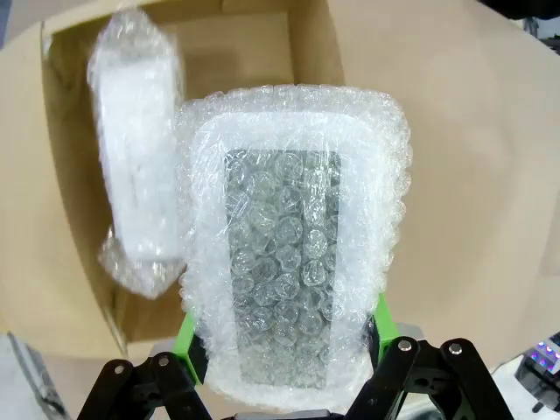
**camera to the bubble-wrapped clock seen at column 293, row 246 distance pls
Tell me briefly.**
Its depth is about 10.3 cm.

**How far away does the spot at pixel column 409, row 369 sit from the point where this was shot? Tell me briefly.**
Approximately 8.3 cm.

**hey which is further back, the spot at pixel column 393, row 171 or the spot at pixel column 399, row 285
Tell me briefly.**
The spot at pixel column 399, row 285 lies farther out.

